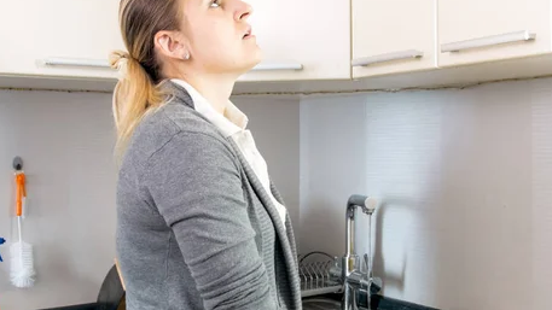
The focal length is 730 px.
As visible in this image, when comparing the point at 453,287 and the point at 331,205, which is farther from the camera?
the point at 331,205

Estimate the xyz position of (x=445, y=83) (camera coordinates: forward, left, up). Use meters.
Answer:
(1.75, -0.40, 0.17)

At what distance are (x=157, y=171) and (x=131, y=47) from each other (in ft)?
0.98

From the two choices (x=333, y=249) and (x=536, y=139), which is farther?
(x=333, y=249)

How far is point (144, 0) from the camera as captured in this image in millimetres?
1090

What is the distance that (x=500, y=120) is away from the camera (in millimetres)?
1690

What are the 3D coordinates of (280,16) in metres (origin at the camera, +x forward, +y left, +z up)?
(1.66, -0.01, 0.32)

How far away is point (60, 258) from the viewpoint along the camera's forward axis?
190 cm

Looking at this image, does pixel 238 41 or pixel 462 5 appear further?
pixel 462 5

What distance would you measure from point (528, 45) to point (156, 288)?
738 mm

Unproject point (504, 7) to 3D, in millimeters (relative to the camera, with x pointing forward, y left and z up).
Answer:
(1274, -395, 255)

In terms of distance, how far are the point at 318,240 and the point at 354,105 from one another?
436 millimetres

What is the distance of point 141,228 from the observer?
95 cm

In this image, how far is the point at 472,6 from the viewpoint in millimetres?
1329

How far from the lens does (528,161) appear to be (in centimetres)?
163

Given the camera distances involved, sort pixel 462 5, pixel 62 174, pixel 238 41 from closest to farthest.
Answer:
pixel 238 41 < pixel 462 5 < pixel 62 174

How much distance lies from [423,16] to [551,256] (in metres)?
0.60

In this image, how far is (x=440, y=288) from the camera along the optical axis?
6.04 feet

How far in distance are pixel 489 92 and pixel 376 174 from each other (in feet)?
1.41

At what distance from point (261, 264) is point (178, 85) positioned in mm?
307

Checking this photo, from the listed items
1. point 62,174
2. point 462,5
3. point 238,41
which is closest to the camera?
point 238,41

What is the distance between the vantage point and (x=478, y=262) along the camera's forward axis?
175cm

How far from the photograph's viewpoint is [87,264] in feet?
6.38
